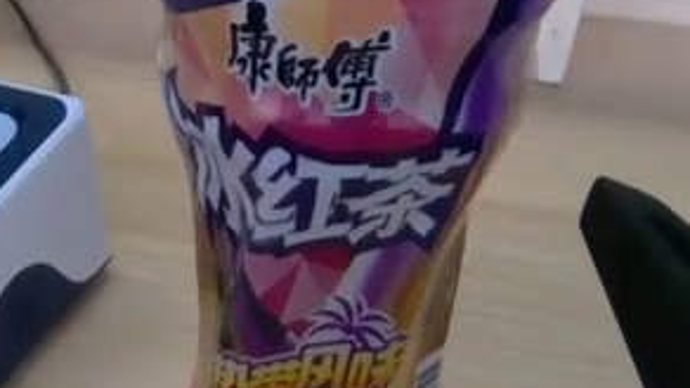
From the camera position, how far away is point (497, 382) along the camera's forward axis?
9.95 inches

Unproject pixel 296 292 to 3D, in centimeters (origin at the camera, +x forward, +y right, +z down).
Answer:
(12.6, -0.8, 1.6)

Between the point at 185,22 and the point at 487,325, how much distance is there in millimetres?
193

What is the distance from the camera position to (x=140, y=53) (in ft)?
1.439

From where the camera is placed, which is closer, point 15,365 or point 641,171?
point 15,365

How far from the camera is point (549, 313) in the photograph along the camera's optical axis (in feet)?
0.923

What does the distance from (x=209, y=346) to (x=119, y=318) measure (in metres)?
0.122

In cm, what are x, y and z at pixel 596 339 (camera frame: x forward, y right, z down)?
(27.3, 8.4, 5.0)

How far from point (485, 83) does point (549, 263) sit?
0.677ft

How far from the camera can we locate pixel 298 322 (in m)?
0.133

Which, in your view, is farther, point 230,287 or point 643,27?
point 643,27

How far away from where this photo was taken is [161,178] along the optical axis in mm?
331

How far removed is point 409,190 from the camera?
11.5 cm

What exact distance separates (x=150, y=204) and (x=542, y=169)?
17.3 centimetres

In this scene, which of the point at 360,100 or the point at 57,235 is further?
the point at 57,235

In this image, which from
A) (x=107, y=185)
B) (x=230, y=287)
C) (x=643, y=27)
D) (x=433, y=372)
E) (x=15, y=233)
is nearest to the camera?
(x=230, y=287)

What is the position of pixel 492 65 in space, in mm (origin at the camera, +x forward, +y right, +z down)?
(109, 19, -17)

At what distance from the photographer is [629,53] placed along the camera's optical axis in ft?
1.495

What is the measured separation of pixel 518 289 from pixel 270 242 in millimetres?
188

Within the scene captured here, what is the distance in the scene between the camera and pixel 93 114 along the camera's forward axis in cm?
37.6

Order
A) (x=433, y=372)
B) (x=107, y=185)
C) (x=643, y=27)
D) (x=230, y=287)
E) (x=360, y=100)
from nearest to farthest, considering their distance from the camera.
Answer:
(x=360, y=100)
(x=230, y=287)
(x=433, y=372)
(x=107, y=185)
(x=643, y=27)

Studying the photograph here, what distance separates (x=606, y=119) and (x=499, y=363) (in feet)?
0.599

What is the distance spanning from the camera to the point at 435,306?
5.65 inches
